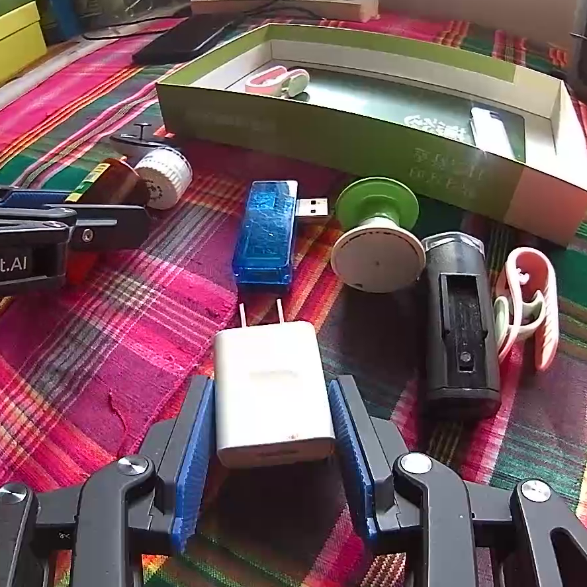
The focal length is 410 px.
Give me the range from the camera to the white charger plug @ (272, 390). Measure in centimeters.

11.3 centimeters

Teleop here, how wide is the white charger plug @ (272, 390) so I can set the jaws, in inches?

1.2 inches

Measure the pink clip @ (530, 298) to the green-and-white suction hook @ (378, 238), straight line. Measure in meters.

0.067 meters

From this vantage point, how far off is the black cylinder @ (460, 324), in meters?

0.119 meters

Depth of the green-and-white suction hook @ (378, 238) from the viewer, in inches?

5.2 inches

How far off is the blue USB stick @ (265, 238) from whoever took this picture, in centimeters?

15.8 centimeters

